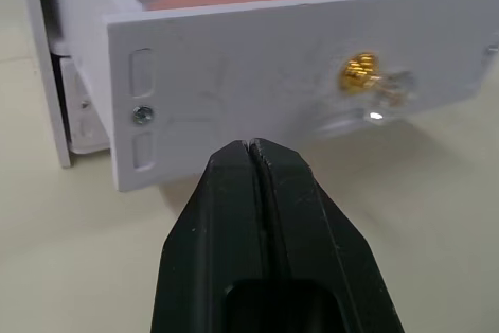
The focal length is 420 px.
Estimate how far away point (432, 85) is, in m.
0.151
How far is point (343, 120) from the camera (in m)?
0.142
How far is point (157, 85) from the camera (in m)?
0.105
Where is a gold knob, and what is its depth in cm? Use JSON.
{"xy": [359, 72], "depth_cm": 12.9}
